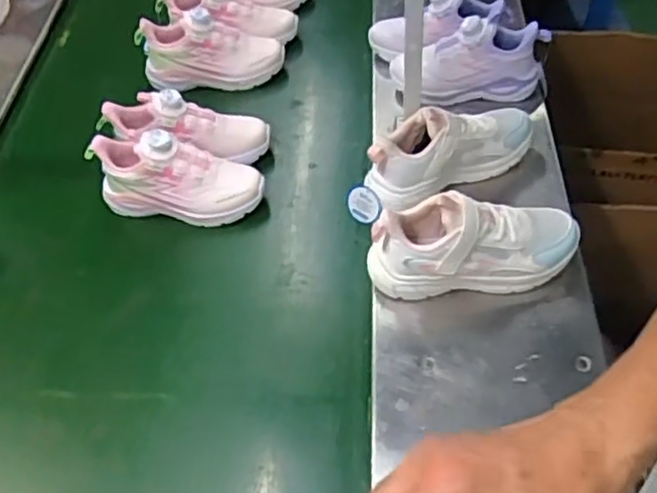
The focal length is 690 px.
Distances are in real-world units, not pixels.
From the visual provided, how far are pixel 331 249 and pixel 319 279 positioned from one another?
47mm

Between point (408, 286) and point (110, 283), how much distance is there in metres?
0.384

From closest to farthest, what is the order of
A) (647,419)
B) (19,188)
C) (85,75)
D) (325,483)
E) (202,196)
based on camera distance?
(647,419)
(325,483)
(202,196)
(19,188)
(85,75)

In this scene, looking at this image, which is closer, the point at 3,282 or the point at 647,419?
the point at 647,419

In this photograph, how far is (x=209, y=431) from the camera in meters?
0.727

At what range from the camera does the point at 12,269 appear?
925mm

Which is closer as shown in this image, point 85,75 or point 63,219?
point 63,219

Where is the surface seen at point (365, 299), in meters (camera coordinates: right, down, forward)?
(0.044, 0.063, 0.817)

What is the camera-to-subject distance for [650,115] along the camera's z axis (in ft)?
5.212

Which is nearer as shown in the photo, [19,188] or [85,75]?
[19,188]

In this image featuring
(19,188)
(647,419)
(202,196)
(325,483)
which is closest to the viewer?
(647,419)

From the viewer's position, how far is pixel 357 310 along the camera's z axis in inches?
31.96

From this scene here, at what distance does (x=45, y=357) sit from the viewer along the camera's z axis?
815 millimetres

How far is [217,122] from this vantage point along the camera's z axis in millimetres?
963

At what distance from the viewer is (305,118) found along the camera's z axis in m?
1.053

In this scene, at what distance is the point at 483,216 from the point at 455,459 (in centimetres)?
46.2

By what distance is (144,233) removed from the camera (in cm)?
92.1

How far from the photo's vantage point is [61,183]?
1.011 metres

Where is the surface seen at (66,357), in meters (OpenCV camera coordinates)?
(-0.308, 0.130, 0.811)

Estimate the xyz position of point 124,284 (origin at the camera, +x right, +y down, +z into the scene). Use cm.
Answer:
(-25.8, 4.8, 87.0)

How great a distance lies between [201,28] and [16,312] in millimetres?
508

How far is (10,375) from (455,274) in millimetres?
522

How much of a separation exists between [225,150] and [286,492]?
1.596 ft
